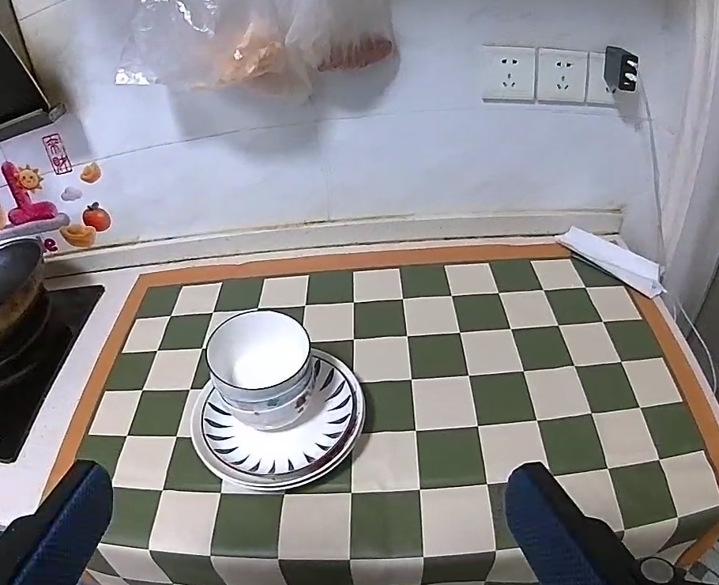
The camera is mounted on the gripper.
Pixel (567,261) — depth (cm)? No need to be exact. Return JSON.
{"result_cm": 81}
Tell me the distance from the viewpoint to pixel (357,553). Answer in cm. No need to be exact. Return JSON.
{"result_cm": 46}
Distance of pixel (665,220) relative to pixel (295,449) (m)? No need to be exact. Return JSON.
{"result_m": 0.73}
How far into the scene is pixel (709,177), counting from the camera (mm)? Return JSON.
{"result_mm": 620}
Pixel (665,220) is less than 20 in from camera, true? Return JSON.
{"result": false}
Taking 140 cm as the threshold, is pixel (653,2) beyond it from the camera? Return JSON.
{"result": false}
